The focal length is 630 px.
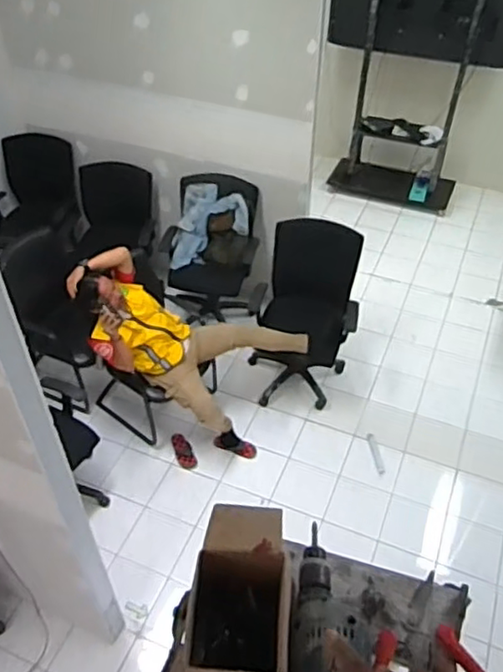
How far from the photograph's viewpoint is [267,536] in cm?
64.1

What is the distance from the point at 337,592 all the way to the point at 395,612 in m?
0.063

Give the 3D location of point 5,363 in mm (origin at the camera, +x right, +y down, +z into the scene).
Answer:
(-643, 72, 1621)

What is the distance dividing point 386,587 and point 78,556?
211.6cm

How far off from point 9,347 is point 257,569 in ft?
3.846

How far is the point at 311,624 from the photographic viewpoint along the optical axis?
0.592 m

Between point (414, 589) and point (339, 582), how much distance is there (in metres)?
0.082

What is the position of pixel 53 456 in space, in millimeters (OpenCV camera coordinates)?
(-628, 385, 1972)

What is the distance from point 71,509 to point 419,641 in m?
1.788

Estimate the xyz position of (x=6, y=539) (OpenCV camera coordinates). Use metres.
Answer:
(-1.036, 0.860, 2.611)

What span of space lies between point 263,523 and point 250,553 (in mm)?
35

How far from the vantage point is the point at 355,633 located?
0.581 metres

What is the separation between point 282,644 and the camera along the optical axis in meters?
0.593

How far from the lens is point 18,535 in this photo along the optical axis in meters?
2.617

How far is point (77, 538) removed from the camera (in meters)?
2.328

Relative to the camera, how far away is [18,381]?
5.575ft

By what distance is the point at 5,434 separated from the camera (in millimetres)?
2246

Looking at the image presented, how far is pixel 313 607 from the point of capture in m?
0.606
